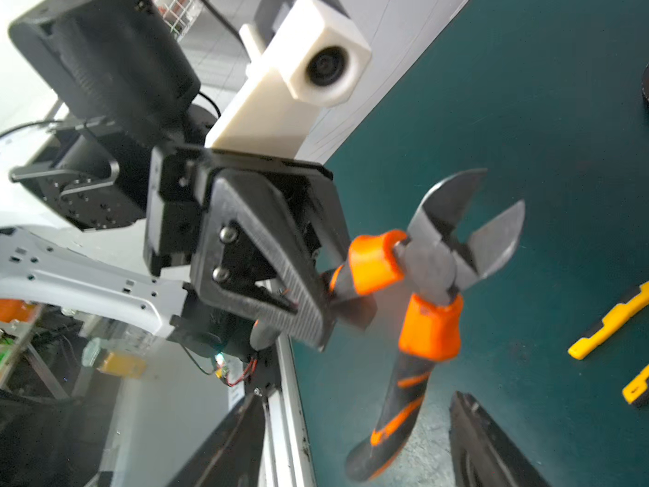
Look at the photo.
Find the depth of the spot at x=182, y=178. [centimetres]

16 cm

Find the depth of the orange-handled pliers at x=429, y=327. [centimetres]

11 cm

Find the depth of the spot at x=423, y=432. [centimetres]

29 cm

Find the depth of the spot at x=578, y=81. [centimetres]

35 cm

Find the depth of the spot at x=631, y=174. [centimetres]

27 cm

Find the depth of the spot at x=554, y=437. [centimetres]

23 cm

